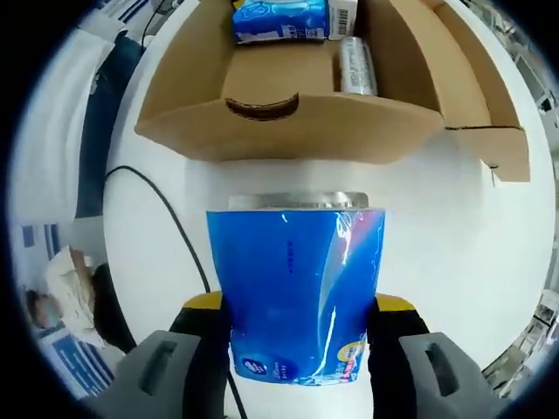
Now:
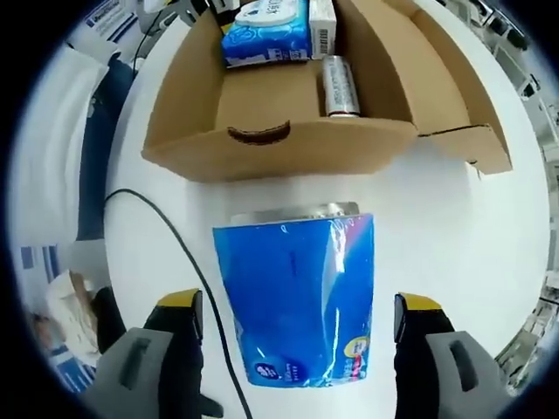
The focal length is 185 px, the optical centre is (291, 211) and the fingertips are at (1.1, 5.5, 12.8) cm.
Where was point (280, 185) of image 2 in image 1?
[285, 168]
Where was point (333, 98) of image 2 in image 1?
[349, 79]
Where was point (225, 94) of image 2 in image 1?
[233, 69]
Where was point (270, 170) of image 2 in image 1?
[274, 151]
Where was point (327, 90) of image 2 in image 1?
[344, 70]
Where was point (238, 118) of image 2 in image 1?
[243, 92]
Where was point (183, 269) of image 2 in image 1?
[180, 251]
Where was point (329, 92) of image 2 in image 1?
[345, 73]
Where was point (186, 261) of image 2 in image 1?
[182, 243]
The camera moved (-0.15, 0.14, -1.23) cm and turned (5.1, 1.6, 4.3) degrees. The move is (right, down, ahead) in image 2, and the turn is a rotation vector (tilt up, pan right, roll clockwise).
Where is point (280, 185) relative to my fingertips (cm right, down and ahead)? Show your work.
Match in image 1: (285, 168)
Lens distortion: small
With the camera's turn undone = (285, 168) rotated by (-5.1, -1.6, -4.3) degrees = (277, 186)
Shift in x = 277 − 280 = -3 px, too small to triangulate
Estimated depth ≈ 16.5 cm
Right of the camera = (x − centre x) × depth / focal length = (280 − 291) × 16.5 / 185 = -1.0 cm
Down from the camera = (y − centre y) × depth / focal length = (185 − 211) × 16.5 / 185 = -2.3 cm
Offset = (right, down, depth) − fingertips = (-1.0, -2.3, 16.5) − (1.1, 5.5, 12.8) = (-2.1, -7.8, 3.7) cm
Between the fingers? no
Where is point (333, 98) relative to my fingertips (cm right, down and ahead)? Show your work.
Match in image 1: (349, 79)
Lens distortion: too large to triangulate
Estimated depth ≈ 13.3 cm
Right of the camera ≈ 3.6 cm
Down from the camera ≈ -9.7 cm
Offset = (right, down, depth) − fingertips = (3.6, -9.7, 13.3) − (1.1, 5.5, 12.8) = (2.5, -15.2, 0.5) cm
Between the fingers? no
